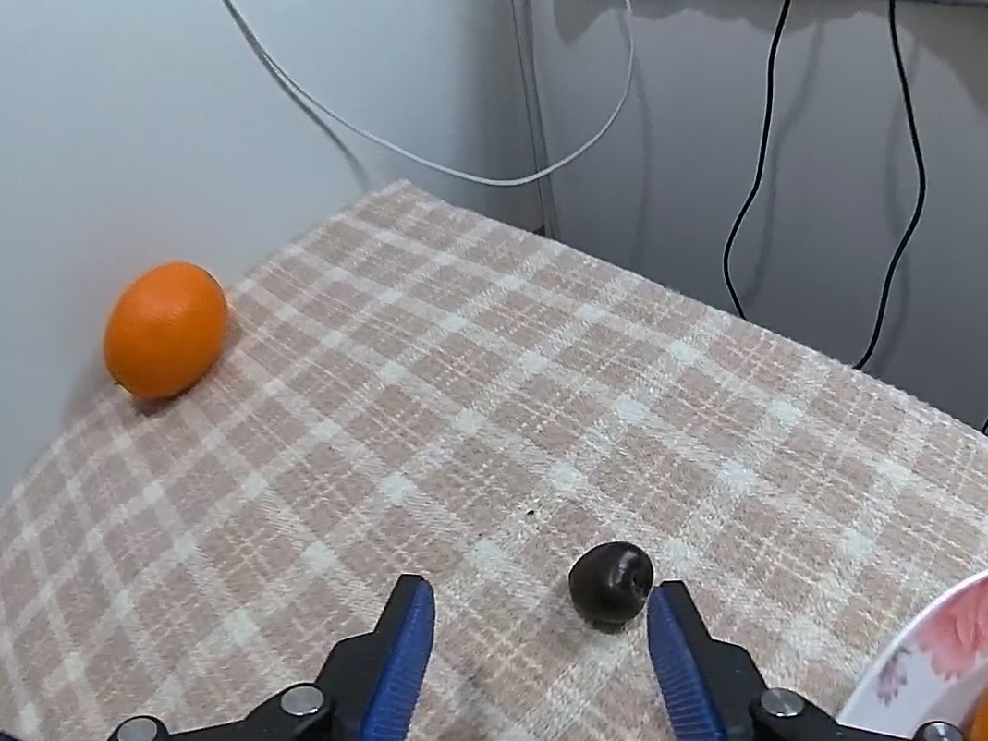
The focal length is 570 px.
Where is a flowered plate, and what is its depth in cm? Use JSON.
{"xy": [933, 672], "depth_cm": 11.4}
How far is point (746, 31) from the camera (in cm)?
27.8
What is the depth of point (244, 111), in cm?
26.7
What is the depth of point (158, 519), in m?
0.207
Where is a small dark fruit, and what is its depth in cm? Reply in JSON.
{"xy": [610, 584], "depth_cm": 15.4}
